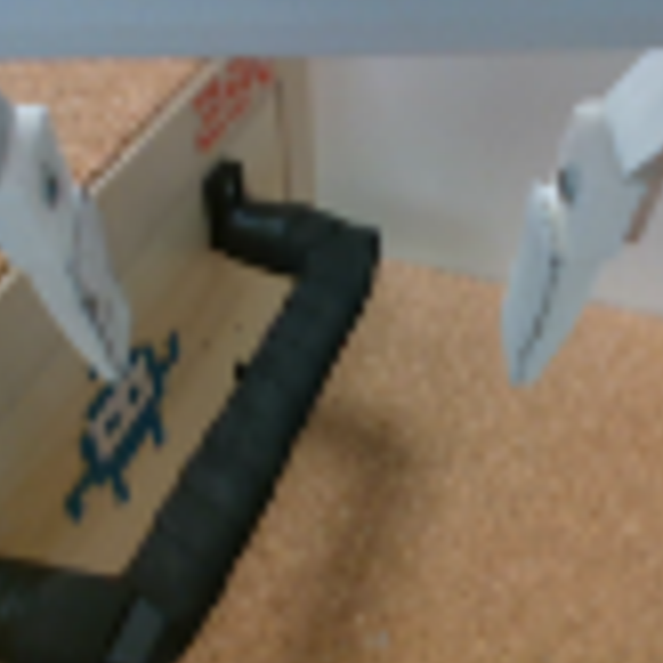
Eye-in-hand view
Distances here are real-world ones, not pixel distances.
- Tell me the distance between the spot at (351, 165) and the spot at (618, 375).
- 24.1 cm
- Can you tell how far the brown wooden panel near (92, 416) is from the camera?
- 33.9 cm
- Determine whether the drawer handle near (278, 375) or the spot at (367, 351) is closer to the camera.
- The drawer handle near (278, 375)
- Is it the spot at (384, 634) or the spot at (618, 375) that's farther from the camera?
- The spot at (618, 375)
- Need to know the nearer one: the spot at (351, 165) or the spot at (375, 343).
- The spot at (375, 343)
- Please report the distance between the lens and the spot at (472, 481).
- 46.1 cm
